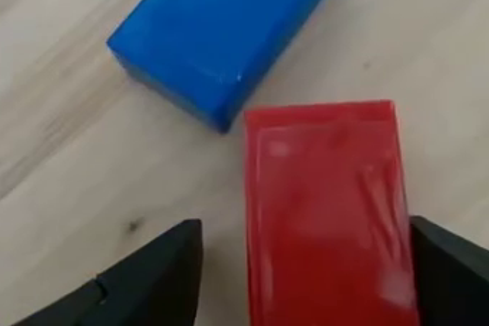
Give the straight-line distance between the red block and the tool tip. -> 1.5 cm
